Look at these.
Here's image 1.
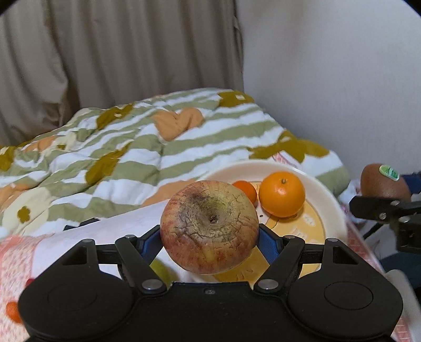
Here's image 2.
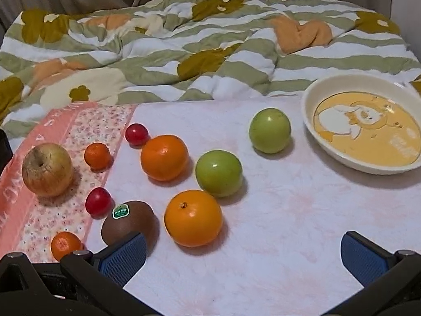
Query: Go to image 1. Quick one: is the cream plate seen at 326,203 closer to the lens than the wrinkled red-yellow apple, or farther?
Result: Farther
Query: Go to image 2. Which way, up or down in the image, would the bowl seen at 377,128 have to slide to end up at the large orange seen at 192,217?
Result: Down
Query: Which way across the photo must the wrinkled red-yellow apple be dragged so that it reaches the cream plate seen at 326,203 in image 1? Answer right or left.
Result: Right
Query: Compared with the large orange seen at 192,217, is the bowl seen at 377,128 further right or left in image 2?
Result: Right
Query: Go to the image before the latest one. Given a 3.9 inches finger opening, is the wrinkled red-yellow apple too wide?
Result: No
